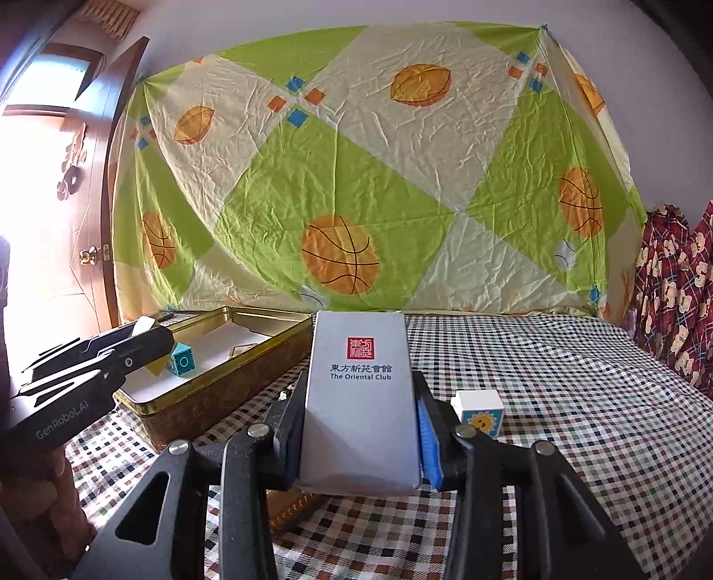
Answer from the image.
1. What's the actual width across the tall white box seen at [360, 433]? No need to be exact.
around 4 centimetres
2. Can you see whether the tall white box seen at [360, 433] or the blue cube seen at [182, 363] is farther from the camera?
the blue cube
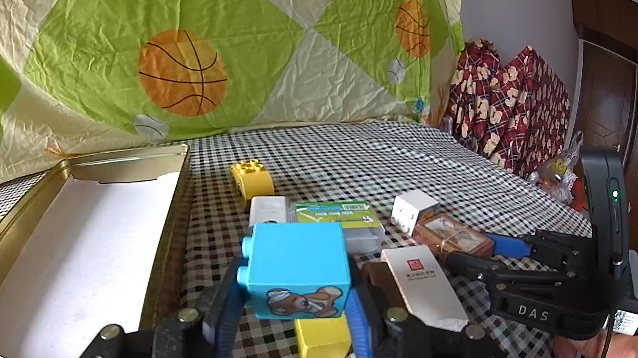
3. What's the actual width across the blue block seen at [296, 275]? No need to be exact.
around 4 centimetres
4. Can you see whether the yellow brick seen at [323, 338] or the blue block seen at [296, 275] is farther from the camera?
the yellow brick
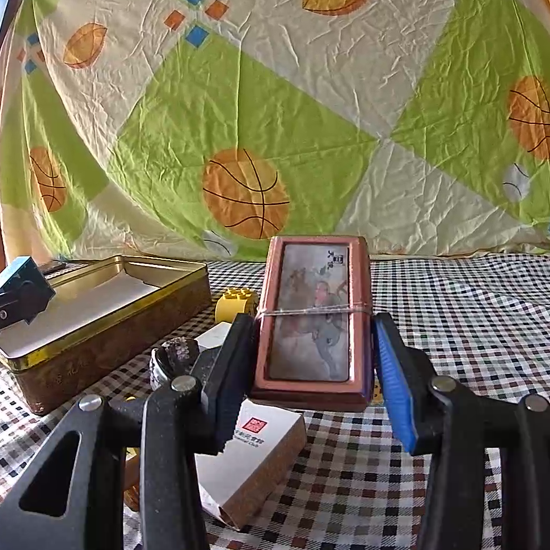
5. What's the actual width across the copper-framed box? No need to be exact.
around 4 centimetres
